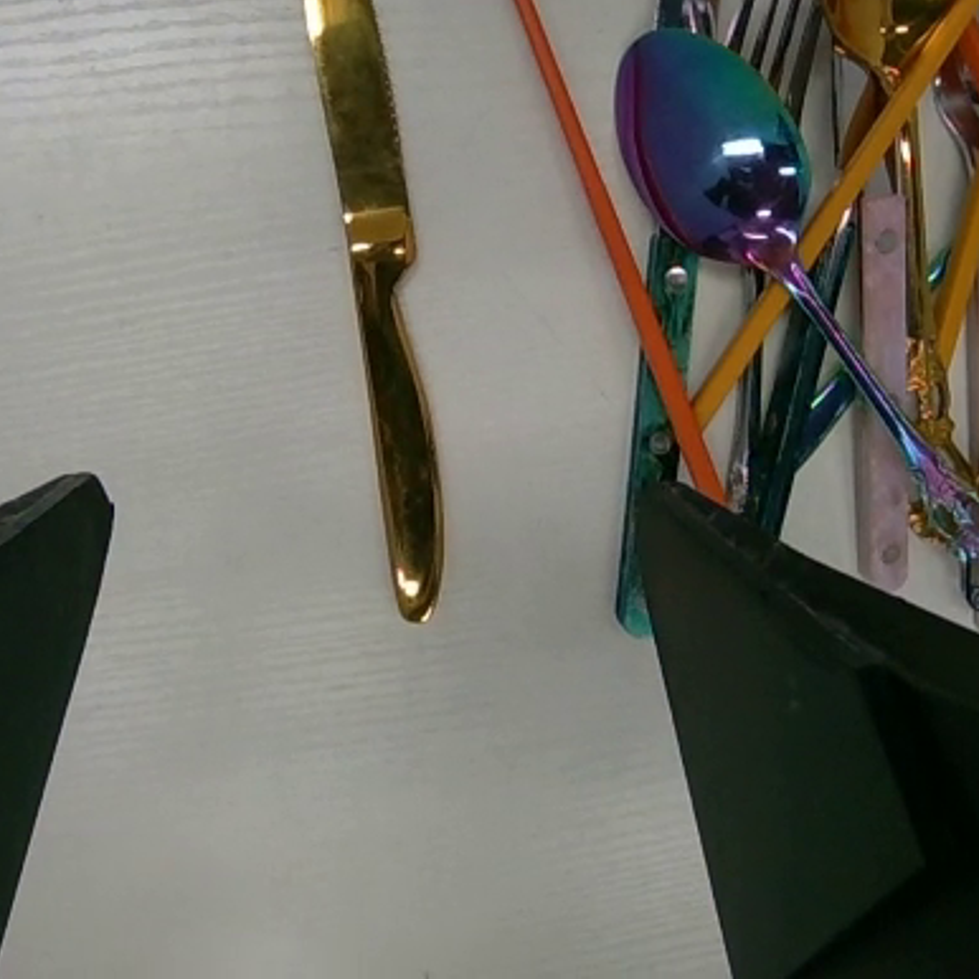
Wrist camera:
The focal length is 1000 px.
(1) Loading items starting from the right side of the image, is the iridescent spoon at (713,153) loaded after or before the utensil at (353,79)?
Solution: before
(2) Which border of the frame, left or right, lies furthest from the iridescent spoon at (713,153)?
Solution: left
